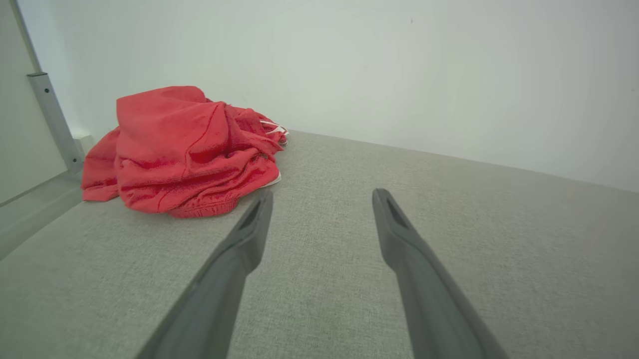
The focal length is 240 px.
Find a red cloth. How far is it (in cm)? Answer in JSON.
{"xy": [185, 157], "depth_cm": 23.7}
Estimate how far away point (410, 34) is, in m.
0.555
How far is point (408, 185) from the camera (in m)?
0.347
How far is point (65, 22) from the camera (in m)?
0.652
